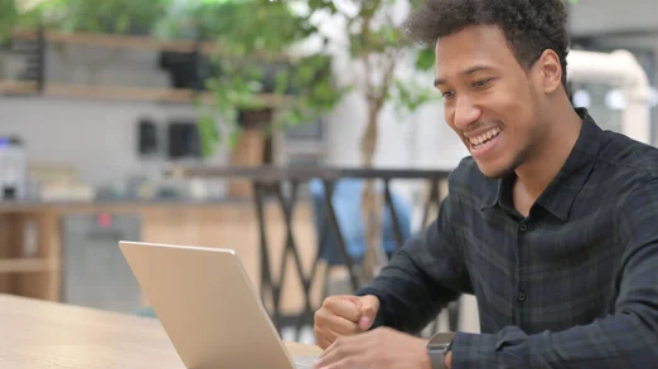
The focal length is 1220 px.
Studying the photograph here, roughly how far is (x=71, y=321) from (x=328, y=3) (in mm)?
2247

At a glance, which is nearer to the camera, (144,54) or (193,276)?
(193,276)

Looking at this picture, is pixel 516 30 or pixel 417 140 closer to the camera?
pixel 516 30

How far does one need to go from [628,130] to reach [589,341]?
3.60m

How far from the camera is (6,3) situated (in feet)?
24.0

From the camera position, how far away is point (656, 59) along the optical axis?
377 inches

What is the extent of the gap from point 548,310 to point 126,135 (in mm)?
6934

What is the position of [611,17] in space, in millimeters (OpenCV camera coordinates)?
(2284, -1353, 9796)

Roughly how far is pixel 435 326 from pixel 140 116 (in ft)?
16.1

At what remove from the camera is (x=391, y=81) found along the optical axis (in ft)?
15.1

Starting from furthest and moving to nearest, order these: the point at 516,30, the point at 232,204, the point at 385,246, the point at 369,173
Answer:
1. the point at 232,204
2. the point at 385,246
3. the point at 369,173
4. the point at 516,30

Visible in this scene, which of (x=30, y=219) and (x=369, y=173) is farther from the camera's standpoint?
(x=30, y=219)

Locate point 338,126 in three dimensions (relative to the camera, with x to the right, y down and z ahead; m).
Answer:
(0.07, -0.44, 9.22)

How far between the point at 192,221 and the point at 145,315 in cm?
541

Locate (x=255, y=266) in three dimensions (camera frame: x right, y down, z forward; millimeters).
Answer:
(-495, 550, 8170)

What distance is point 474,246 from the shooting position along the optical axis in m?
1.87

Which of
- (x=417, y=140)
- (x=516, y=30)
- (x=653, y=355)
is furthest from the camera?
(x=417, y=140)

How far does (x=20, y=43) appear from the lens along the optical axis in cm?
767

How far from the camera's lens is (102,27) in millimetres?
7791

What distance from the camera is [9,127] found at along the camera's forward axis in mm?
7966

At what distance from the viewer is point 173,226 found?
25.3 ft

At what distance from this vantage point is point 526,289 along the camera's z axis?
5.70 ft

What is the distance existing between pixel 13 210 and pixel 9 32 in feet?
3.61
